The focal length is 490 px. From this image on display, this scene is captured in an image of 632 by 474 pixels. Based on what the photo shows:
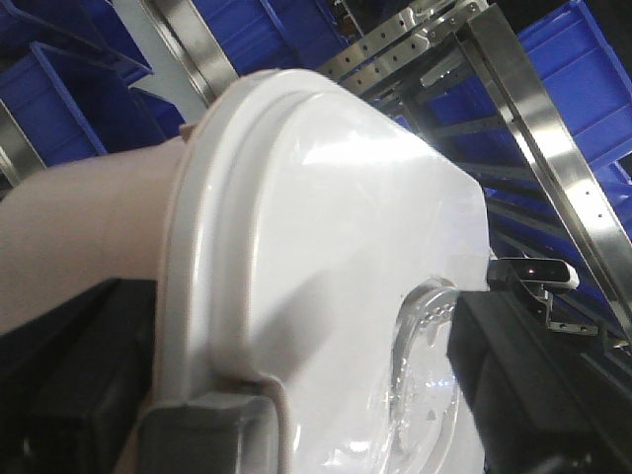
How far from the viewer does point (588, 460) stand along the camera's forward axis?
0.068 meters

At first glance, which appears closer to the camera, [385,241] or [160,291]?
[160,291]

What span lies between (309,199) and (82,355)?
2.43 inches

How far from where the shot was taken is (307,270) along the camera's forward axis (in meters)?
0.122

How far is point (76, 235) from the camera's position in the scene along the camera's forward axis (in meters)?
0.134

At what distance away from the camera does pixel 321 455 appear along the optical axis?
12.9 cm

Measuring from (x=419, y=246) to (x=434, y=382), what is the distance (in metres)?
0.060

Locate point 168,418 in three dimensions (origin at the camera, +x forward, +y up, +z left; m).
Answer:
(0.079, -0.032, 0.022)

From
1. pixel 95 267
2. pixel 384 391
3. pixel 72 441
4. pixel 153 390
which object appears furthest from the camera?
pixel 384 391

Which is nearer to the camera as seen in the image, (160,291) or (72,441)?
(72,441)

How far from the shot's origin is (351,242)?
13.9cm

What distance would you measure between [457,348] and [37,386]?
81mm

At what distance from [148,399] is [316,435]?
51 millimetres

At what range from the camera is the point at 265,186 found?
10.8 cm

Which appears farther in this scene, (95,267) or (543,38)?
(543,38)

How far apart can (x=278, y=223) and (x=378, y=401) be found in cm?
8.6

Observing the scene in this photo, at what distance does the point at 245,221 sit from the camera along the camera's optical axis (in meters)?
0.104

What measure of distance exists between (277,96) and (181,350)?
6.5 cm

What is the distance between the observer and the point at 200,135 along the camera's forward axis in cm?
11.0

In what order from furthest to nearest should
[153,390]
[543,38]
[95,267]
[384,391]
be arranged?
1. [543,38]
2. [384,391]
3. [95,267]
4. [153,390]

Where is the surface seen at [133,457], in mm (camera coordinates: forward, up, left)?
(82, -40, 29)

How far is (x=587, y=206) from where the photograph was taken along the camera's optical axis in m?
0.980

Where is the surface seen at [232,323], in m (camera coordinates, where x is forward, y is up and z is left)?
(0.101, -0.022, 0.015)
